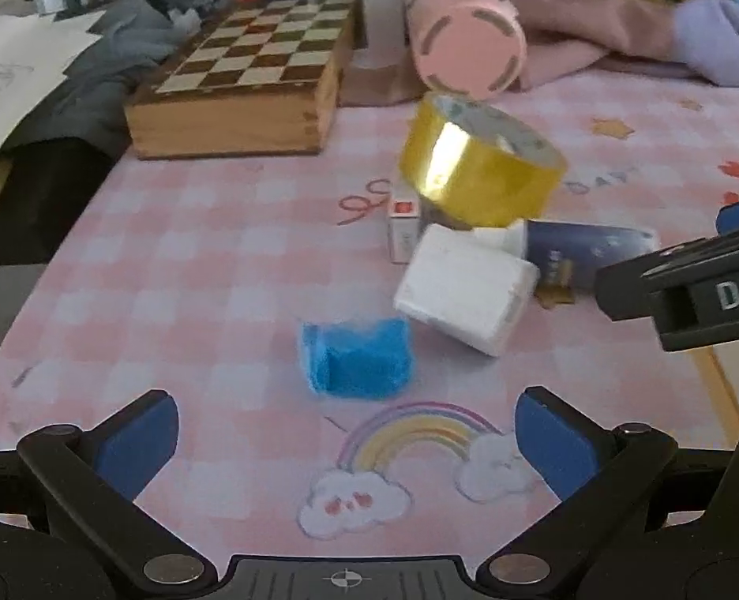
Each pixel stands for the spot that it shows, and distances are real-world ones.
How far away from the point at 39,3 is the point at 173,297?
548mm

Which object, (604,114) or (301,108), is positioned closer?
(301,108)

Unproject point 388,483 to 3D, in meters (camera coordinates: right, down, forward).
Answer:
(0.008, 0.072, 0.223)

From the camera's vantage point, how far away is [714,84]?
1.585 ft

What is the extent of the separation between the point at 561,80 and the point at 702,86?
153 mm

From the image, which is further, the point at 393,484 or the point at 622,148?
the point at 622,148

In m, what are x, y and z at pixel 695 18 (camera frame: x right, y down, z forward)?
(0.322, -0.265, 0.461)

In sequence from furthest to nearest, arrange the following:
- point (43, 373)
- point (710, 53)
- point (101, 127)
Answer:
point (710, 53) > point (101, 127) > point (43, 373)

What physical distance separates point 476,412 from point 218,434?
0.110m

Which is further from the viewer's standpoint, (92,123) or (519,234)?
(92,123)

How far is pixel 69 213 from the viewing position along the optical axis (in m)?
0.392

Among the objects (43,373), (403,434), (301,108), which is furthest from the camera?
(301,108)

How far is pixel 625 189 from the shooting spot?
0.357 m

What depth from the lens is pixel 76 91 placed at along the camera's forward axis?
0.410m

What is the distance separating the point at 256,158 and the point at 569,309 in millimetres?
244

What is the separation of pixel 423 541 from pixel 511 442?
2.19 inches

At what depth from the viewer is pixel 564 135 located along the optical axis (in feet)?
1.356

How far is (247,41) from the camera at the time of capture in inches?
18.46

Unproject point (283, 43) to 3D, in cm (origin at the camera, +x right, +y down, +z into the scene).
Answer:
(-7.2, -21.5, 45.7)

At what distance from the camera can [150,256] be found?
0.334m

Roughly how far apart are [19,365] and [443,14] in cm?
36.7

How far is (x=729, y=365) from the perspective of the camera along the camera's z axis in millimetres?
248

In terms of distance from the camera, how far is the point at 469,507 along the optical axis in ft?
0.698
